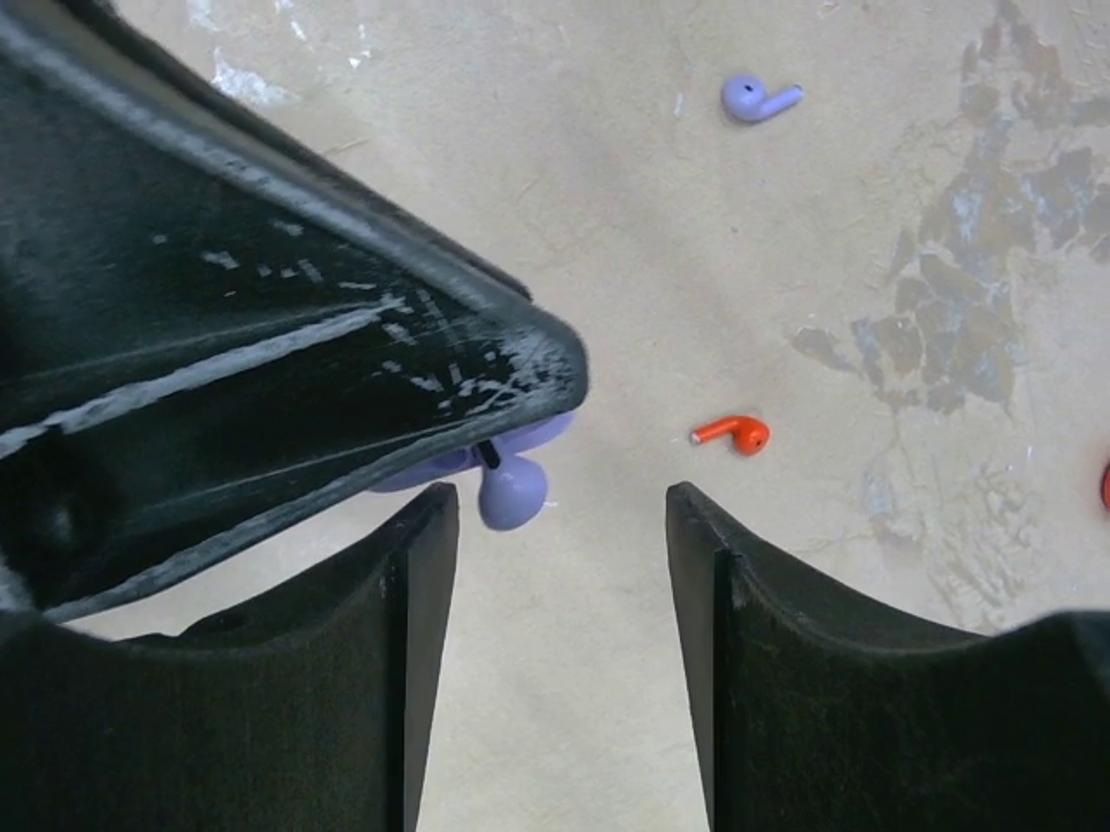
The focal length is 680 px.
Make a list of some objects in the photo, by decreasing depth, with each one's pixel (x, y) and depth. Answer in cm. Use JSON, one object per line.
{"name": "red object", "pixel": [748, 434], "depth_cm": 28.5}
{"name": "purple earbud", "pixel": [744, 97], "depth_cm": 26.1}
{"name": "purple earbud", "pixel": [514, 489], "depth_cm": 13.2}
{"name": "purple plastic object", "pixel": [514, 489], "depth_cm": 13.2}

